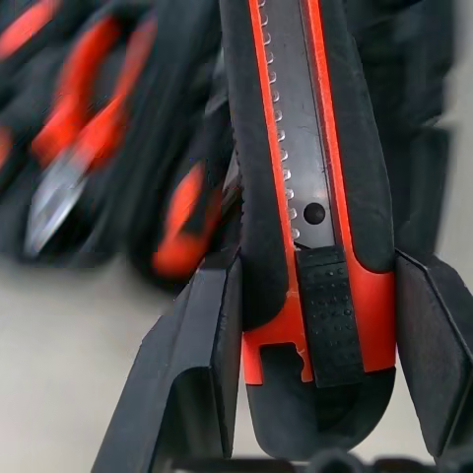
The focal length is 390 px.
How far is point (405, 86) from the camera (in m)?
0.205
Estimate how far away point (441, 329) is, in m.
0.070
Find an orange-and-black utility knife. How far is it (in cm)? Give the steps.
Position in the image: (317, 255)
Edge pixels: (242, 230), (391, 221)
Apparent size = √((391 − 242)² + (230 − 221)²) = 149 px
Real size ≈ 3.8 cm
Depth = focal length × real size / apparent size = 390 × 3.8 / 149 = 9.9 cm
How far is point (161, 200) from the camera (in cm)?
18.8
